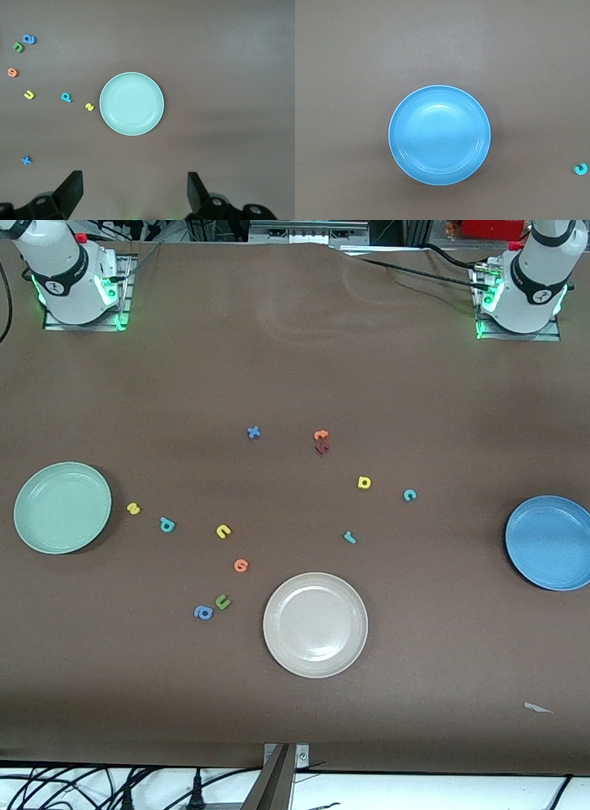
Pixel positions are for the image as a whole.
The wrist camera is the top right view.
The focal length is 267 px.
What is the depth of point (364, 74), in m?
0.515
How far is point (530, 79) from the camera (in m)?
0.515
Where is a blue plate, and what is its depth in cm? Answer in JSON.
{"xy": [440, 135], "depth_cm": 52.7}
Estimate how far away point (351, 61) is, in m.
0.511
